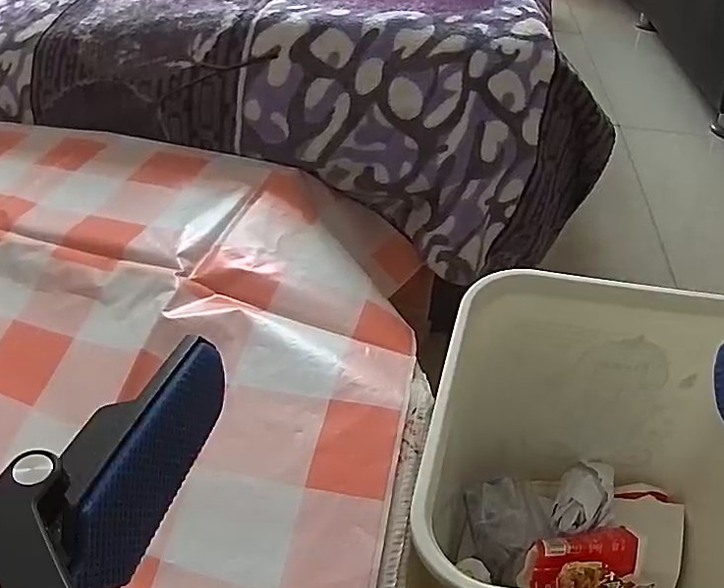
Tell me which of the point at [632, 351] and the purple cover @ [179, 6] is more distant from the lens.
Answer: the purple cover @ [179, 6]
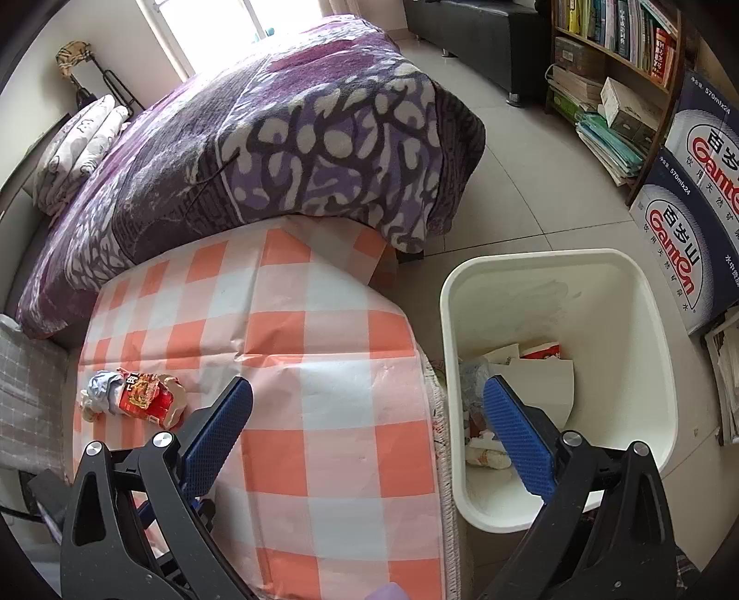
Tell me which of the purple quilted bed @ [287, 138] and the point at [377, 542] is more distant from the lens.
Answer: the purple quilted bed @ [287, 138]
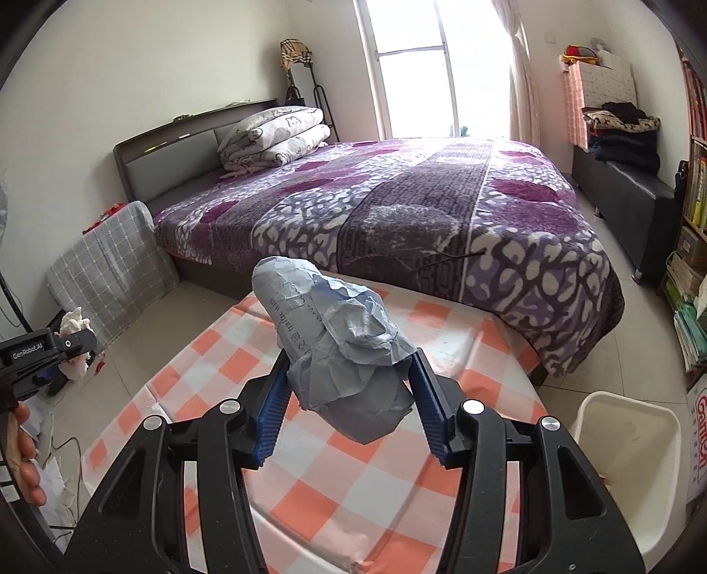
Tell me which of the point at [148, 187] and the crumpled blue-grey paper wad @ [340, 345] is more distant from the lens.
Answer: the point at [148, 187]
